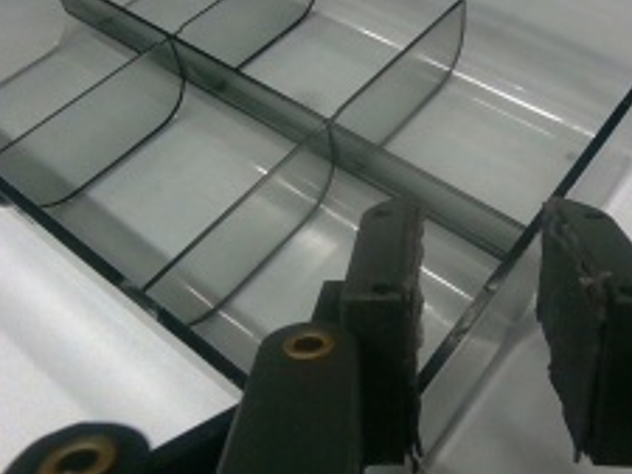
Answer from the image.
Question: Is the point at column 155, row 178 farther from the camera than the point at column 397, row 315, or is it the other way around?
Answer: the point at column 155, row 178

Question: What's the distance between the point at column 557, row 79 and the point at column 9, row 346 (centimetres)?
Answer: 15.8 centimetres

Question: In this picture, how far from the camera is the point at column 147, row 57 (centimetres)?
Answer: 17.4 centimetres

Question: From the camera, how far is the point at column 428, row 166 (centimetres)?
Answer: 16.5 centimetres

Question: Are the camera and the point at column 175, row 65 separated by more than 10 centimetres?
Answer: yes

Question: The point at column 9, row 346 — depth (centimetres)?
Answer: 15.9 centimetres

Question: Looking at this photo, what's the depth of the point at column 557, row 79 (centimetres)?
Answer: 16.5 centimetres

